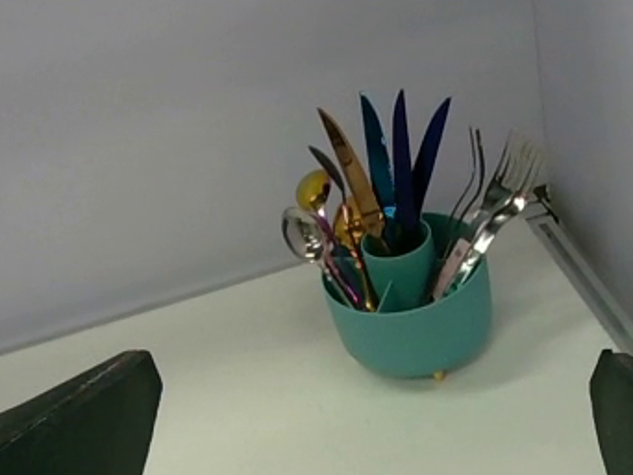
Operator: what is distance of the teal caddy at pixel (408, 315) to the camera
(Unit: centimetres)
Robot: Approximately 58.7 cm.
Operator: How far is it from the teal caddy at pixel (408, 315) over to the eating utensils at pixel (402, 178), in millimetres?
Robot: 122 mm
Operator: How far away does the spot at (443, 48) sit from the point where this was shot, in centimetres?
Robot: Estimated at 76.9 cm.
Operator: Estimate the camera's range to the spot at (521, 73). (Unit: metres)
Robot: Roughly 0.791 m from the viewpoint.
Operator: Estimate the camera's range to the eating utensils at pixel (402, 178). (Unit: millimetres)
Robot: Close to 632 mm.
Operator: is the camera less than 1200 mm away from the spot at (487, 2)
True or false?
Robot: True
